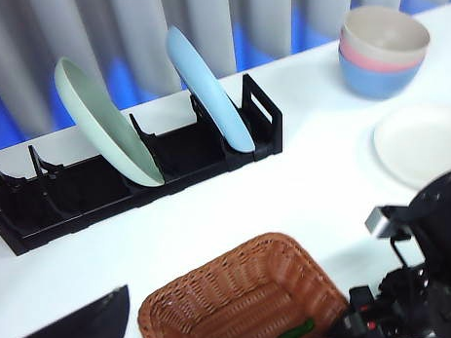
[request] Check whether the basket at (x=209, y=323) lies right of the TCP. True or false?
[reply] False.
[request] How much up or down, in tool terms, separates the jaws' aim from the basket?
[reply] Down 23.8 cm.
[request] Is the basket beyond where the jaws end up after a 52 cm advance along their pointing direction? True or false?
[reply] False.
